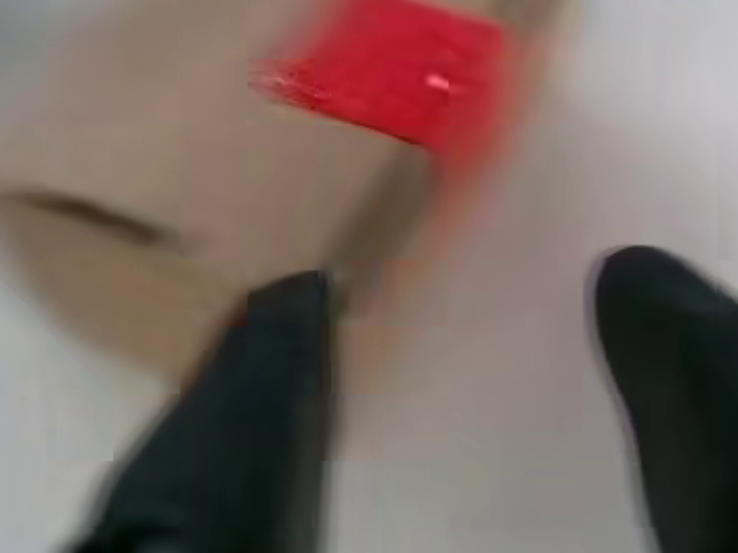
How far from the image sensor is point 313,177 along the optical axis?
157mm

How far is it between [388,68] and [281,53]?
0.079 feet

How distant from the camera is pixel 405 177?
167mm

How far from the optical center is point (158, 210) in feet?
0.502

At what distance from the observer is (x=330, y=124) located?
6.52 inches

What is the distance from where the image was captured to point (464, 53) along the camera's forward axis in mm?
177

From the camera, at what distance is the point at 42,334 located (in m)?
0.216

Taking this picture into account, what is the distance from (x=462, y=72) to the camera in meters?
0.174

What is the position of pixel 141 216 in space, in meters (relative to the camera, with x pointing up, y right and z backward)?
(0.011, -0.041, -0.152)

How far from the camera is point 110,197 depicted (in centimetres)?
15.5

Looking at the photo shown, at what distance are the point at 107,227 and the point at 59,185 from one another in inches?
0.50

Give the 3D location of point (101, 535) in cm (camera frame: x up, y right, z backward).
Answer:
(-2.0, -2.1, -6.7)

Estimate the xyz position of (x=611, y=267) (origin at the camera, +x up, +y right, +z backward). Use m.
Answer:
(0.001, 0.028, -0.094)

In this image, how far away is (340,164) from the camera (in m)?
0.159
